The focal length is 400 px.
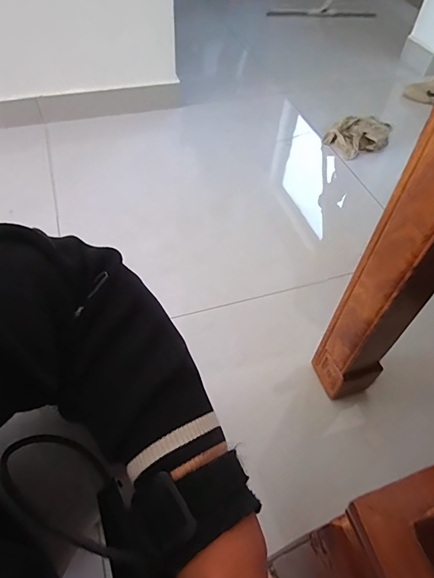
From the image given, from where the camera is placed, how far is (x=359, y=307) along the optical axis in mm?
549

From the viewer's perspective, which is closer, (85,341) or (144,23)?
(85,341)

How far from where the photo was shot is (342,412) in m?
0.70

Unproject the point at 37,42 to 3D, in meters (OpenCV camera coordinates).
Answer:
(-0.430, -0.591, 0.955)

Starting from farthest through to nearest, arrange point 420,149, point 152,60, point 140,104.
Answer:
point 140,104
point 152,60
point 420,149

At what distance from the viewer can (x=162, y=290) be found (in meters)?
0.87

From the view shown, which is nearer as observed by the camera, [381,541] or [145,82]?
[381,541]

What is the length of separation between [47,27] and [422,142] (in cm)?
92.1

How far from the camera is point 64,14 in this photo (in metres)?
0.91

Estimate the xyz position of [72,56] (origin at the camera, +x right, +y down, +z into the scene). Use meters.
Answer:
(-0.381, -0.615, 1.053)

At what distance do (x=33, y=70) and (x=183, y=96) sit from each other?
45.4cm

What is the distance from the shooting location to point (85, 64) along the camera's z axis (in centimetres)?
109.9

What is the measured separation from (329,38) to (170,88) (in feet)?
3.76

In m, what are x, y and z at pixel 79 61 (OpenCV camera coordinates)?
(-0.374, -0.616, 1.081)

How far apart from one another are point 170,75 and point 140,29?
187mm

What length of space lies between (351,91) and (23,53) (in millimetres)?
1674

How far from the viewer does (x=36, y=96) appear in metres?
1.14

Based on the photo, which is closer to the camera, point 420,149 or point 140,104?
point 420,149

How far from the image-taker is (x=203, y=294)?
2.895 ft

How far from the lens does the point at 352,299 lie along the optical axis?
562mm

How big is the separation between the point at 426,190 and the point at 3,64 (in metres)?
1.06

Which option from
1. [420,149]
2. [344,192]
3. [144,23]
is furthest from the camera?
[344,192]

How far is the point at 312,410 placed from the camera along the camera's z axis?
2.304ft
